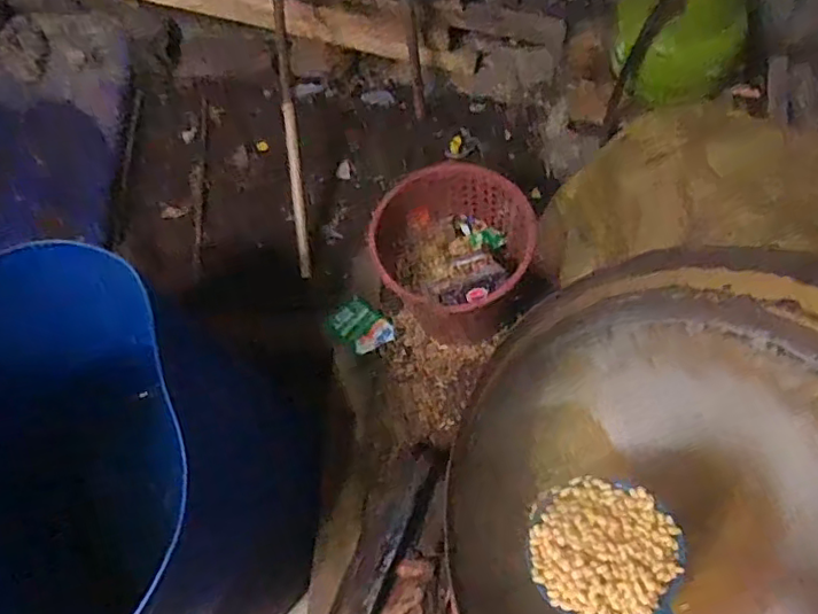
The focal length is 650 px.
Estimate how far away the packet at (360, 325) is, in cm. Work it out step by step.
Endpoints: (340, 305), (381, 346)
Physical size ≈ 12.2 cm
Size in pixels = √((381 - 340)² + (346 - 305)²) = 58 px
Depth = focal length · physical size / size in pixels = 650 · 12.2 / 58 = 136.7 cm
